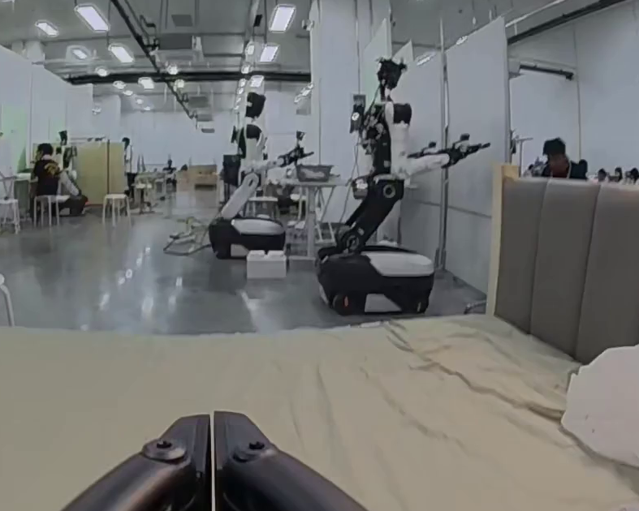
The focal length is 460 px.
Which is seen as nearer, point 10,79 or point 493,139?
point 493,139

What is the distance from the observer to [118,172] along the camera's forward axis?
20.989 feet

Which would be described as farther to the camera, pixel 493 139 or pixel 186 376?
pixel 493 139

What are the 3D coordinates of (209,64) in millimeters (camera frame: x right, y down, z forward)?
(-1725, -3151, 6994)

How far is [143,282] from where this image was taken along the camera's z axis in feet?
11.016

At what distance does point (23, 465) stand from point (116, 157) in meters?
6.706

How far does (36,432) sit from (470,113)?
312.8cm

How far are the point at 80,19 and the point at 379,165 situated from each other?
6324 millimetres

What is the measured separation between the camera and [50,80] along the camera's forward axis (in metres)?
6.364

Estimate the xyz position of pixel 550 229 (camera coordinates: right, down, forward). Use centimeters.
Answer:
(51.6, -4.7, 96.0)

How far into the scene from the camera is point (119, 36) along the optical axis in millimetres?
6543

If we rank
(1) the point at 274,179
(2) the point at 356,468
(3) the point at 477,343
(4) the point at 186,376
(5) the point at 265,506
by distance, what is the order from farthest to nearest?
(1) the point at 274,179 → (3) the point at 477,343 → (4) the point at 186,376 → (2) the point at 356,468 → (5) the point at 265,506

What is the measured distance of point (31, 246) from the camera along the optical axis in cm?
439.7

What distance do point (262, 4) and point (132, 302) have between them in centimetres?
581.4

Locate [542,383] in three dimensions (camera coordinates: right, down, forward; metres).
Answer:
(0.415, 0.234, 0.779)

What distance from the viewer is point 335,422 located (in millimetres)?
676

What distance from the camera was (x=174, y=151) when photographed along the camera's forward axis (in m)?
6.874

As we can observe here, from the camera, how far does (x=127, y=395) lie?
70.4 centimetres

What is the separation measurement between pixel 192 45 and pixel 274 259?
16.705 ft

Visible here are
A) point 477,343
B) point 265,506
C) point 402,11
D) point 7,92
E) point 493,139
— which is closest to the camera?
point 265,506

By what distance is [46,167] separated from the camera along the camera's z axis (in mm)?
5748

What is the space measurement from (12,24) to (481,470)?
8380 millimetres

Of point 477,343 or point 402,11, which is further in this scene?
point 402,11
